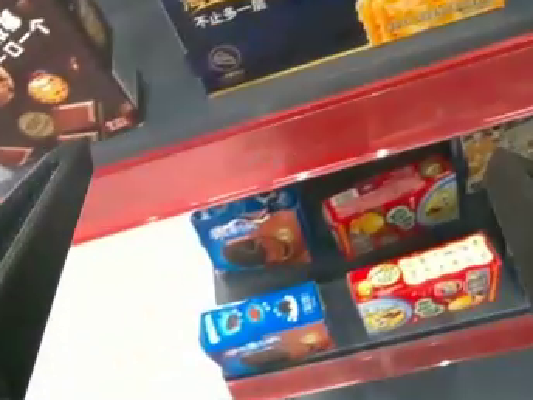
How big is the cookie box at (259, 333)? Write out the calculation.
Real span ~ 12.9 cm
Edge pixels: (204, 349), (325, 315)
Span in pixels = sqrt((325 - 204)**2 + (349 - 315)**2) = 126 px
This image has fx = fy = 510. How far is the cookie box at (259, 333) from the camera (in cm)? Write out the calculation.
Depth = focal length * real span / span in pixels = 510 * 12.9 / 126 = 52.2 cm
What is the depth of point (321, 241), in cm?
61.6
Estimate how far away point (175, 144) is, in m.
0.26
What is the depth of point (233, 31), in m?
0.24
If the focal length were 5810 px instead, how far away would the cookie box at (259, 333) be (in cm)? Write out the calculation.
Depth = focal length * real span / span in pixels = 5810 * 12.9 / 126 = 594.8 cm
